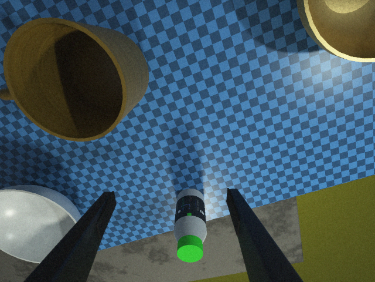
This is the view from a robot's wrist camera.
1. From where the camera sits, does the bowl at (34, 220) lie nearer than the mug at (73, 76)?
No.
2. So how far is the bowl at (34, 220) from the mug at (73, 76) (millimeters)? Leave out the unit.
258
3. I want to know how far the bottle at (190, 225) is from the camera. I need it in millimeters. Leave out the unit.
244
